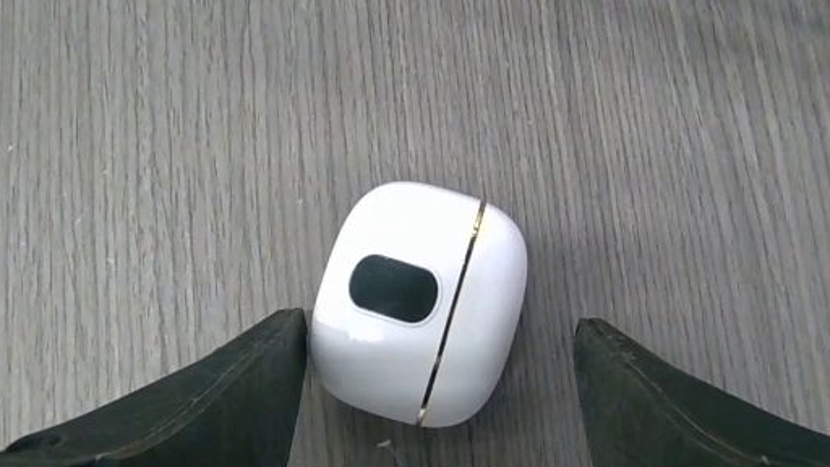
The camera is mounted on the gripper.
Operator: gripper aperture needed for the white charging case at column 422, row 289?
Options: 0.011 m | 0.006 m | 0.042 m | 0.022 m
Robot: 0.042 m
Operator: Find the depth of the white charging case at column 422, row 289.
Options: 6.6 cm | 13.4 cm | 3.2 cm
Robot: 13.4 cm
